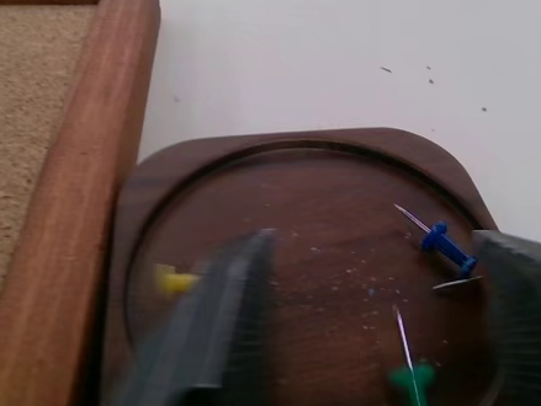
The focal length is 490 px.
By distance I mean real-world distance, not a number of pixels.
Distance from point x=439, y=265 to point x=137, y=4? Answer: 14.3 cm.
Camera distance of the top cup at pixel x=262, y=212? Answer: Not in view.
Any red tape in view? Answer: No.
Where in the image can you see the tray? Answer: x=301, y=172
